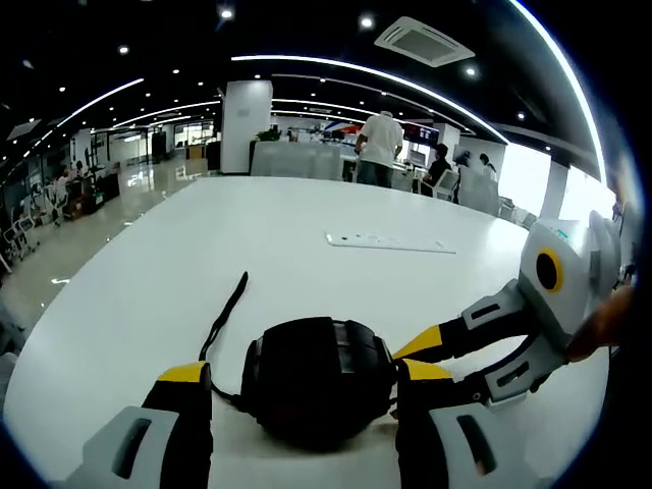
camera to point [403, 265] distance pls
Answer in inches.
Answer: about 12.9in
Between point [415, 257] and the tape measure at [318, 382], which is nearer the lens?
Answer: the tape measure at [318, 382]
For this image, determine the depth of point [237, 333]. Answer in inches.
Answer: about 7.3in
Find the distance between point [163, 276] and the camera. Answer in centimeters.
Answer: about 23.7cm
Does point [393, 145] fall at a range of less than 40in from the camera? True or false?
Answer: false
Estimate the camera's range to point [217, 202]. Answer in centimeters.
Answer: about 51.0cm
